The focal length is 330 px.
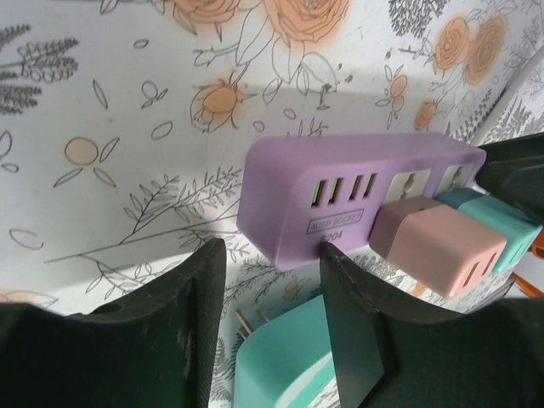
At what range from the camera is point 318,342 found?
0.17 meters

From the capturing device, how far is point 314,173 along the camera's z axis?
0.12 m

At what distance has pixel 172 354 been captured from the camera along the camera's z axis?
0.07 meters

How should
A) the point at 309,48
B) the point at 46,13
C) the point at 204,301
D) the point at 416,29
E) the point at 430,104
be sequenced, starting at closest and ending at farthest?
1. the point at 46,13
2. the point at 204,301
3. the point at 309,48
4. the point at 416,29
5. the point at 430,104

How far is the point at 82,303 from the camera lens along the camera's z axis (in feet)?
0.42

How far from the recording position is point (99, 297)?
0.13 metres

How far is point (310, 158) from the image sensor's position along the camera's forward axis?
5.03 inches

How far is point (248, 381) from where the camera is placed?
166mm

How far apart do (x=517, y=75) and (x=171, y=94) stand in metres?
0.26

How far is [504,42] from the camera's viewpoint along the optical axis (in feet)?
0.70

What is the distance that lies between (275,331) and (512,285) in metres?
0.74

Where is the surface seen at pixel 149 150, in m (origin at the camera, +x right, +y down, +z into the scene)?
(-0.041, -0.019, 0.115)

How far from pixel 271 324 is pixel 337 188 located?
0.08m

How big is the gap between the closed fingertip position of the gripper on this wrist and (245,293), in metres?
0.05

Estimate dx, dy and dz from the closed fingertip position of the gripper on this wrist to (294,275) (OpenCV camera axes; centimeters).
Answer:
(1.4, 2.5, 5.5)

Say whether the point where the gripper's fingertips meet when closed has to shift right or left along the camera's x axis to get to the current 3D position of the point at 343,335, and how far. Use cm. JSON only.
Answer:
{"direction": "right", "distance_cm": 2.0}

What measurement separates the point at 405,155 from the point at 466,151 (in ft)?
0.18

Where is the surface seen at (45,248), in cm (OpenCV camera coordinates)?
(-7.5, 1.5, 11.0)

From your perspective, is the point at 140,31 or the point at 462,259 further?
the point at 462,259

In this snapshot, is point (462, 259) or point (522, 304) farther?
point (462, 259)

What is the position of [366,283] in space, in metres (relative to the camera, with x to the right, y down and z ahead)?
(0.027, 0.022, 0.092)

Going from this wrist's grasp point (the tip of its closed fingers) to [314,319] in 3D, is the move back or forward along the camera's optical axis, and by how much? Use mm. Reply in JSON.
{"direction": "forward", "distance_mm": 34}

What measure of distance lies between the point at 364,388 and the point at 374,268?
20.2cm

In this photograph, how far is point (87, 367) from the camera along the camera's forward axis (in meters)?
0.05

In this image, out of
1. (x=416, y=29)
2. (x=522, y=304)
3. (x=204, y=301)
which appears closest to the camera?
(x=522, y=304)

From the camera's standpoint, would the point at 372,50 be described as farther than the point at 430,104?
No

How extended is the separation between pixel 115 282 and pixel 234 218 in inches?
2.20
